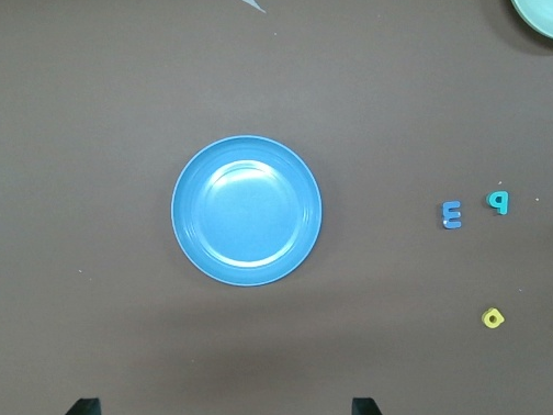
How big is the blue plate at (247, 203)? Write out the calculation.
Real span: about 19.7 cm
Edge pixels: (246, 136), (246, 285)
Apparent span = 285 - 136 = 149 px
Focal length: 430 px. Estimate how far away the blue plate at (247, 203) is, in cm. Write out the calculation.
Depth = focal length * real span / apparent span = 430 * 19.7 / 149 = 56.9 cm
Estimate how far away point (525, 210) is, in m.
0.584
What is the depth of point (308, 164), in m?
0.577
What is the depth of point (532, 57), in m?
0.562
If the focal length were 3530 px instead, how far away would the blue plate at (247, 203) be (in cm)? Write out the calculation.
Depth = focal length * real span / apparent span = 3530 * 19.7 / 149 = 466.7 cm
